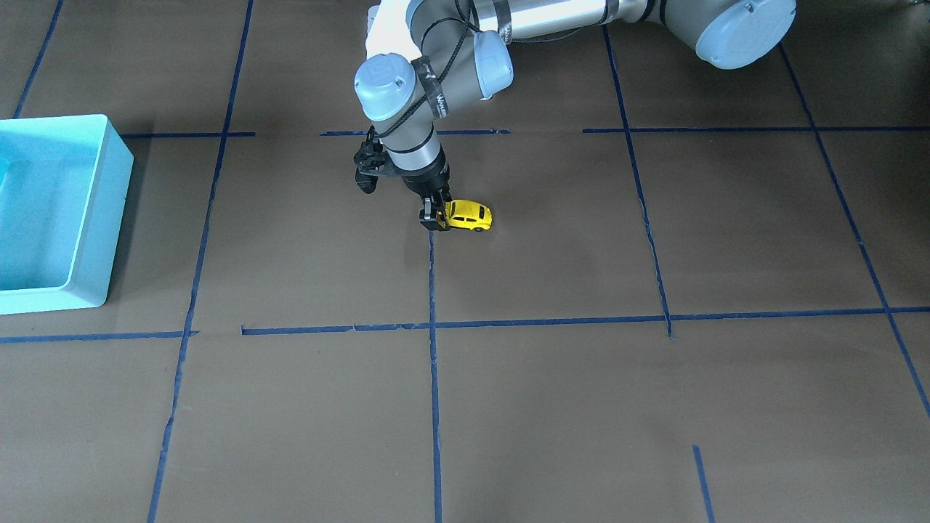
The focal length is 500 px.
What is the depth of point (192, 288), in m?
0.845
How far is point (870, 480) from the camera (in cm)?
76.6
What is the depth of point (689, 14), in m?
0.705
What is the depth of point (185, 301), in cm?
83.6
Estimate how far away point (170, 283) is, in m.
0.846
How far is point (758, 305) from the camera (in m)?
0.879
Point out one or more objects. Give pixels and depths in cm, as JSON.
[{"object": "turquoise plastic bin", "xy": [65, 181], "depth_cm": 91.0}]
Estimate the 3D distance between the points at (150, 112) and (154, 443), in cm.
63.3
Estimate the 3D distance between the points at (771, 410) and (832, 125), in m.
0.645
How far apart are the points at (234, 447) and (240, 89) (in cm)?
69.1
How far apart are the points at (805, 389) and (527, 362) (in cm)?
45.2
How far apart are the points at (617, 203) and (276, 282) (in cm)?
63.5
